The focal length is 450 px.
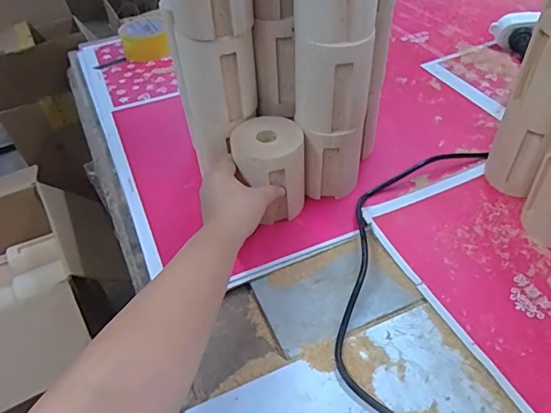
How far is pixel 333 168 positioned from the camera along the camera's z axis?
1.739 ft

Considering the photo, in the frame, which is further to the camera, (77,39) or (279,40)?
(77,39)

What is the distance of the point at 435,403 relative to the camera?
1.251 ft

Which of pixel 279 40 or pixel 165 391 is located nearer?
pixel 165 391

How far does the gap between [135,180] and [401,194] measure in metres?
0.348

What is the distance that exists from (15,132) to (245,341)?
0.894 m

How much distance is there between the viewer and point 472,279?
1.541 feet

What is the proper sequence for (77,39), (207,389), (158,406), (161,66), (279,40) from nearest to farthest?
(158,406)
(207,389)
(279,40)
(161,66)
(77,39)

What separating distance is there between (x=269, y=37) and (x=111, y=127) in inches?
14.68

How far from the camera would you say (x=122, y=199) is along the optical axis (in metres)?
0.604

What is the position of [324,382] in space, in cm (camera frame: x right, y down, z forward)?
(4.4, 15.7, 40.2)

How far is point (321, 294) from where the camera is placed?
0.470 metres

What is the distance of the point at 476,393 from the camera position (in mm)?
386

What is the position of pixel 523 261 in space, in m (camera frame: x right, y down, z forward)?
(0.268, 0.059, 0.480)

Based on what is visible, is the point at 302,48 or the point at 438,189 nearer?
the point at 302,48

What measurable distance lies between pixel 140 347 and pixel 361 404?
199 millimetres

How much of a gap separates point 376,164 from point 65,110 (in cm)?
84.0

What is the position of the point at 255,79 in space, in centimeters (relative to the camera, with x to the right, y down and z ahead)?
(-2.2, -14.6, 51.9)

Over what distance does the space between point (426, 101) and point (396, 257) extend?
324 mm

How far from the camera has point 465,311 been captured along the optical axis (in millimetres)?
441

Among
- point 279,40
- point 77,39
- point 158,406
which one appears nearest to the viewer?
point 158,406

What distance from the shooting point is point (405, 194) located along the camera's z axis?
562mm

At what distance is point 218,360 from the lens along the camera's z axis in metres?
0.427
